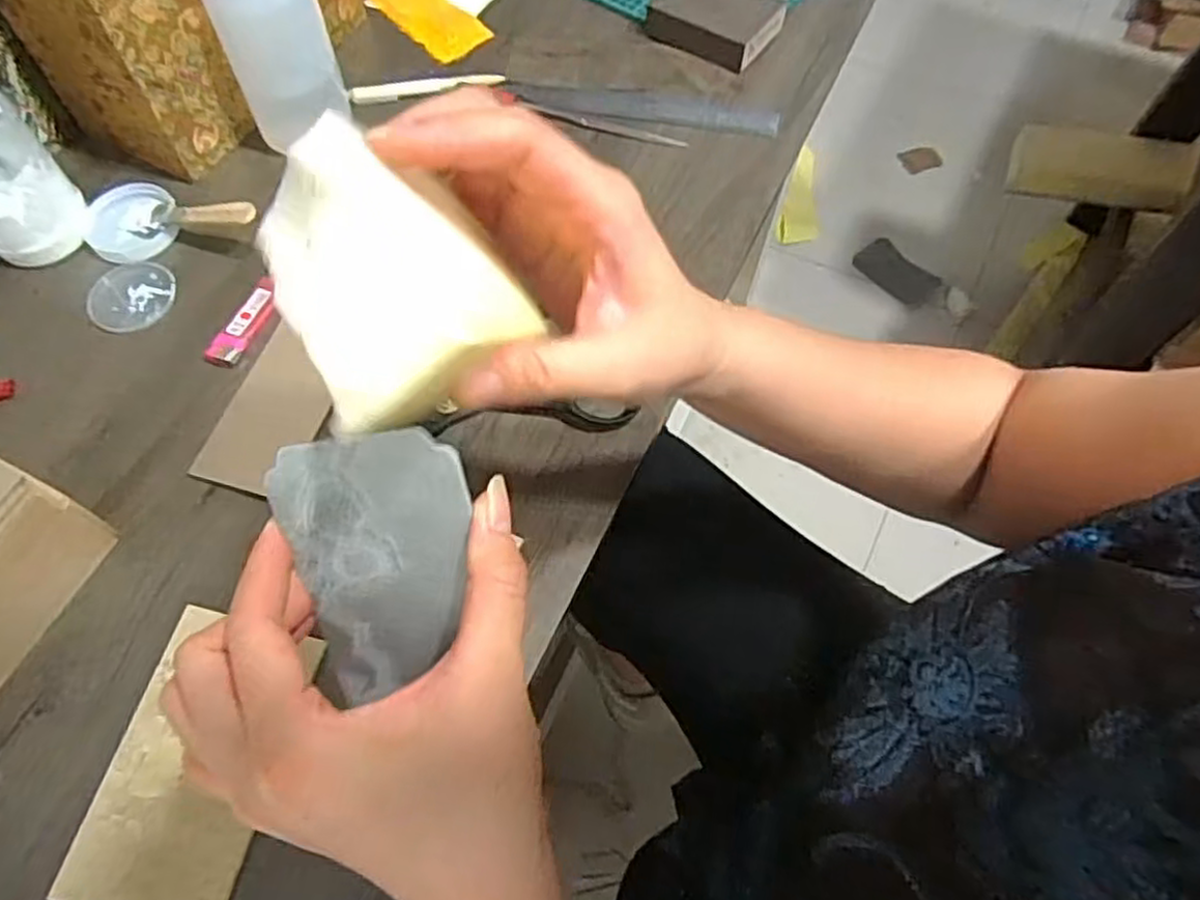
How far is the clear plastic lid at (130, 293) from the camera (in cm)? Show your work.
Edges: (86, 298), (175, 298)
Actual size across the view ≈ 6.6 cm
Size in the image = 175 − 86 = 89 px
Focal length ≈ 740 px
Depth = focal length × actual size ÷ size in the image = 740 × 6.6 ÷ 89 = 54.9 cm
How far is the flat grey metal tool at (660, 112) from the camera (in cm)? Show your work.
Edges: (508, 90), (780, 117)
Actual size across the view ≈ 22.9 cm
Size in the image = √((780 − 508)² + (117 − 90)²) = 273 px
Depth = focal length × actual size ÷ size in the image = 740 × 22.9 ÷ 273 = 62.1 cm
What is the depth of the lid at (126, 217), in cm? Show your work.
Edges: (86, 227), (178, 227)
Actual size across the view ≈ 7.2 cm
Size in the image = 178 − 86 = 92 px
Depth = focal length × actual size ÷ size in the image = 740 × 7.2 ÷ 92 = 57.9 cm
